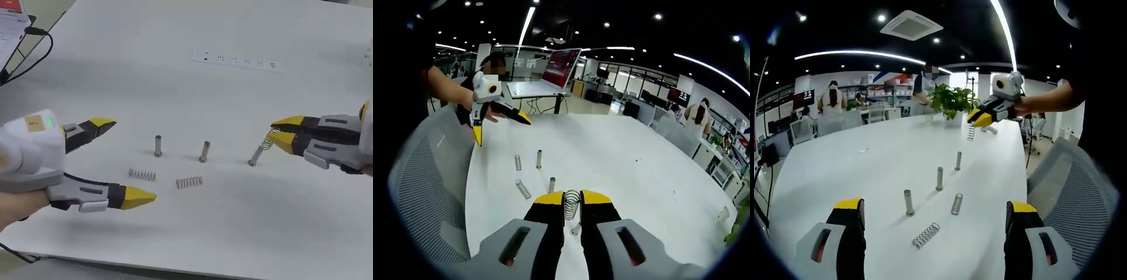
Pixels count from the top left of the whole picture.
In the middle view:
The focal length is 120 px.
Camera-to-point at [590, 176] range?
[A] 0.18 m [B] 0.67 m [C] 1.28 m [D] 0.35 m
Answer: [D] 0.35 m
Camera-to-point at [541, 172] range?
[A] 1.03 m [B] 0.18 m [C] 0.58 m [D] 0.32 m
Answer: [D] 0.32 m
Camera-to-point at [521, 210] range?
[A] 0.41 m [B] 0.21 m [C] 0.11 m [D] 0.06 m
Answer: [B] 0.21 m
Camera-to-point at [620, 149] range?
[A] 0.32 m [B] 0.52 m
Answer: [B] 0.52 m
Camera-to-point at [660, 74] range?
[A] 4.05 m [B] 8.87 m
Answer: [A] 4.05 m
